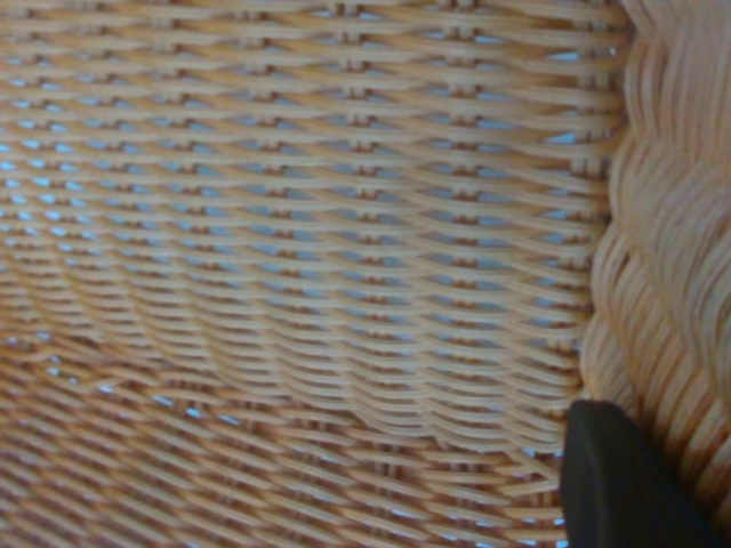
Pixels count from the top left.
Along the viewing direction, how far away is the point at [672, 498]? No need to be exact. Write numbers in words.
Ninety-one millimetres.
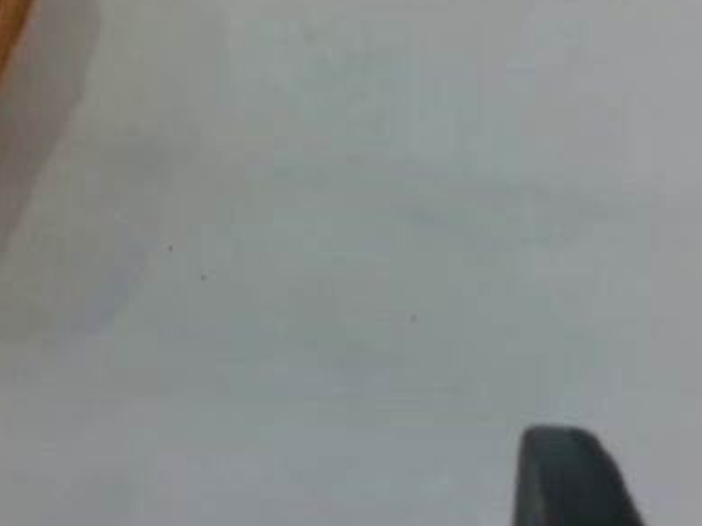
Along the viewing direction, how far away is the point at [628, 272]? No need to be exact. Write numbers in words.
Four hundred eighty-one millimetres.
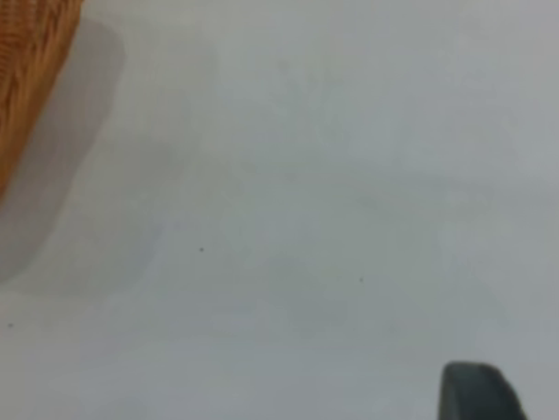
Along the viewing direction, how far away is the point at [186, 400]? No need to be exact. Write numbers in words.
Four hundred twenty millimetres.
